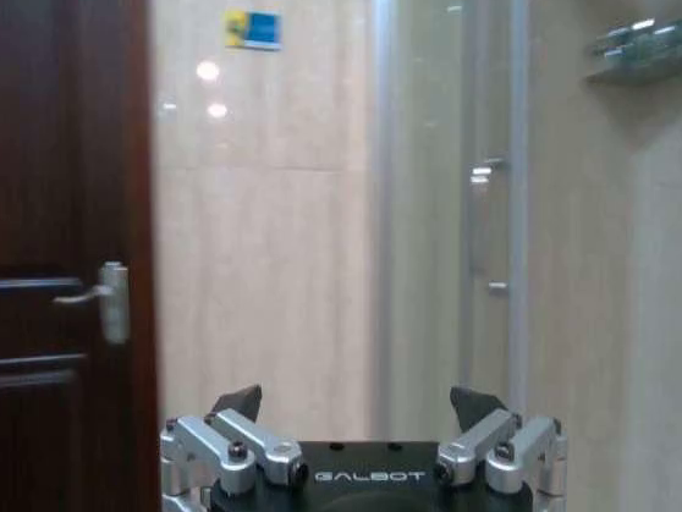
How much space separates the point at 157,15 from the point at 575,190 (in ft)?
3.821

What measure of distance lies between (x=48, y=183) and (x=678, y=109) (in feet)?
5.477

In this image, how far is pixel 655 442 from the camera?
1175mm

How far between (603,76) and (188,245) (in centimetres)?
120.7

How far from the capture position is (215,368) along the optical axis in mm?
942

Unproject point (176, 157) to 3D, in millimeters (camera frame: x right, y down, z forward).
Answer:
(-376, -170, 909)

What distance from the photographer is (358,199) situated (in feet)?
3.313

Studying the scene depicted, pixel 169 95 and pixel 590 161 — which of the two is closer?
pixel 169 95

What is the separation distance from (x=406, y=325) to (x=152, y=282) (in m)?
0.618

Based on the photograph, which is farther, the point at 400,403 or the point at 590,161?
the point at 590,161

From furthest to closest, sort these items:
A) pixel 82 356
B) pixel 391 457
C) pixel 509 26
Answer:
pixel 82 356 → pixel 509 26 → pixel 391 457

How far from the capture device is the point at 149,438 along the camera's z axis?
899 mm

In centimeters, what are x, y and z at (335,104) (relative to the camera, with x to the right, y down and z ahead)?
(-1.5, -28.0, 99.1)

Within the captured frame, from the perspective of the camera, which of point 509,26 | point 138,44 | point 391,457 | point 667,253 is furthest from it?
point 667,253

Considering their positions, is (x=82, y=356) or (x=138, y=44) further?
(x=82, y=356)

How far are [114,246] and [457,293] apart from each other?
0.816 meters

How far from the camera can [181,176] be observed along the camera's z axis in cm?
91.2

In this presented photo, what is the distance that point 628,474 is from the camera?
4.105ft

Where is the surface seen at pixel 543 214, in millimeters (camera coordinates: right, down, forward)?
(579, -90, 1156)

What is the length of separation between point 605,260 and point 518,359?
2.757 ft

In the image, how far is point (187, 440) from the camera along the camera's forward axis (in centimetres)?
13.9

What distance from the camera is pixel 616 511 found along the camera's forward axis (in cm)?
128.0

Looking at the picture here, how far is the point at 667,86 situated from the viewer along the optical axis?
116.6 cm
